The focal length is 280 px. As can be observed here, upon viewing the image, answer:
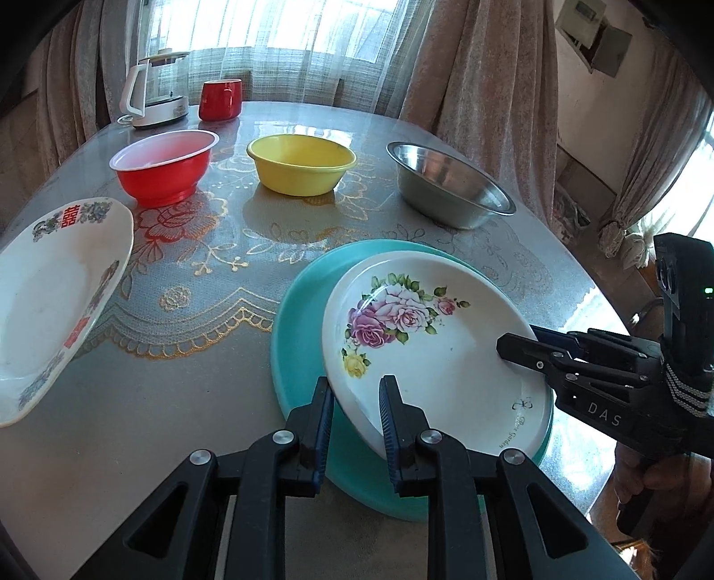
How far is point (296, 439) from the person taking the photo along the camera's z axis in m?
0.076

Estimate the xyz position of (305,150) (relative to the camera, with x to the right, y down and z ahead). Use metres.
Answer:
(-0.060, -0.196, 0.290)

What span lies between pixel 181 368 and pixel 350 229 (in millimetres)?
182

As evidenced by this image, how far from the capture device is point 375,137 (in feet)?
1.626

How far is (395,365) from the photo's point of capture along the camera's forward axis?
0.521ft

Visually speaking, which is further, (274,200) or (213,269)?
(274,200)

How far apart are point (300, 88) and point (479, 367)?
1.066 m

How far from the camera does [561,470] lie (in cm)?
13.8

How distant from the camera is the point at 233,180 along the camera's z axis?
0.257 m

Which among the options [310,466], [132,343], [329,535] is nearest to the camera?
[310,466]

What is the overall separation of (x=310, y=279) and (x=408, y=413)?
4.29 inches

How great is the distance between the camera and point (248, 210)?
0.227 meters

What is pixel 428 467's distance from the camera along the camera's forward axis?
0.225 ft

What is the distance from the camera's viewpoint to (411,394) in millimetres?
150

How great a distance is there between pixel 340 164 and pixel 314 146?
5.1cm

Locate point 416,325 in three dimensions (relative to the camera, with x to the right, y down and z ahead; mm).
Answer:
(41, 9, 178)

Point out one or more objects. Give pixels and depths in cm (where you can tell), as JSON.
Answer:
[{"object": "red mug", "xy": [221, 99], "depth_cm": 35.8}, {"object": "larger teal plate", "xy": [299, 312], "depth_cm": 15.8}, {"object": "bench", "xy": [188, 379], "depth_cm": 12.4}, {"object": "red bowl", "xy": [163, 167], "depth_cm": 16.2}, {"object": "glass kettle", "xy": [156, 89]}, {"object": "white rose plate", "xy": [442, 357], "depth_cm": 17.1}]

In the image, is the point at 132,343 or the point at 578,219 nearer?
the point at 132,343
